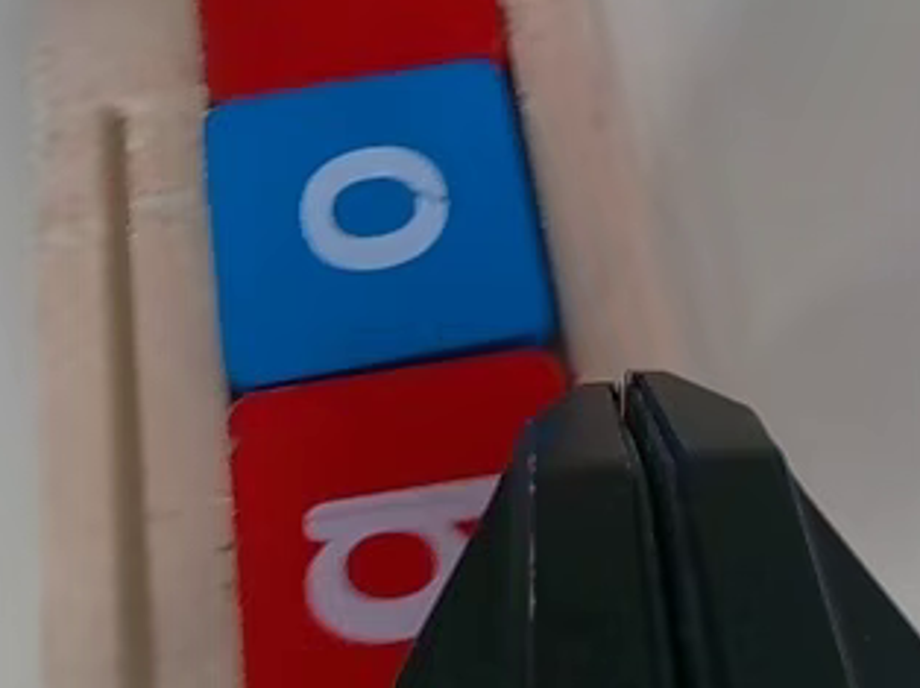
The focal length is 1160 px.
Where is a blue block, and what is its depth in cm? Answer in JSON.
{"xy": [379, 241], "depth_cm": 11.2}
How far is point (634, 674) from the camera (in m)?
0.062
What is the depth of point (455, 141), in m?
0.116
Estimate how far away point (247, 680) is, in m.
0.100
